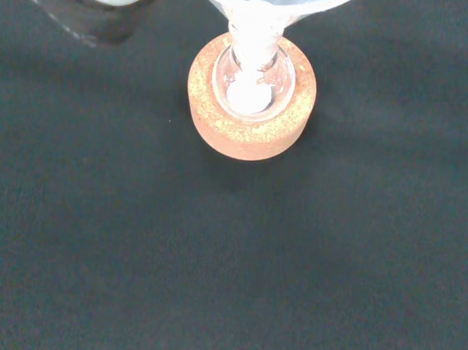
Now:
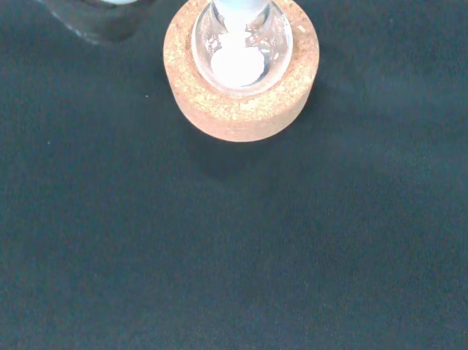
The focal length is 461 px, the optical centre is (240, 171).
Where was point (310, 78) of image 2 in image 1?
[309, 108]
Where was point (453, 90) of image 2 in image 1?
[426, 119]
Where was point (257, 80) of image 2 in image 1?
[265, 109]
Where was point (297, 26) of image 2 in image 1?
[299, 66]
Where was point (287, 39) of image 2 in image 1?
[290, 76]
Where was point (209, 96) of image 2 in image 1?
[226, 121]
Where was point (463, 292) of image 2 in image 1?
[436, 287]
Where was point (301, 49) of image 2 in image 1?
[302, 84]
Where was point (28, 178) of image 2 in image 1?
[68, 190]
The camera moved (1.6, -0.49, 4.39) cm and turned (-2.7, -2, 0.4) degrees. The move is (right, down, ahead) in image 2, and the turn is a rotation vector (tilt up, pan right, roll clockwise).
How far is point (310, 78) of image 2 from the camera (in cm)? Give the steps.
Same point in image 1: (309, 108)
Lens distortion: small
Without the rotation = (309, 108) rotated by (2.7, 2, -0.4) degrees = (326, 85)
Disparity in x = 326 - 310 = 16 px
Pixels from centre = 326 - 240 = 86 px
Depth = (focal length × move right - pixels from centre × move ahead) / disparity = (461 × 1.6 - 86 × 4.39) / 16 = (737.6 - 377.54) / 16 = 360.06 / 16 = 22.5 cm
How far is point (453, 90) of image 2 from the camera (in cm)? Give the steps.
Same point in image 1: (426, 119)
Lens distortion: small
Without the rotation = (426, 119) rotated by (2.7, 2, -0.4) degrees = (446, 95)
Disparity in x = 446 - 453 = -7 px, too small to triangulate
Estimated depth ≈ 25.7 cm
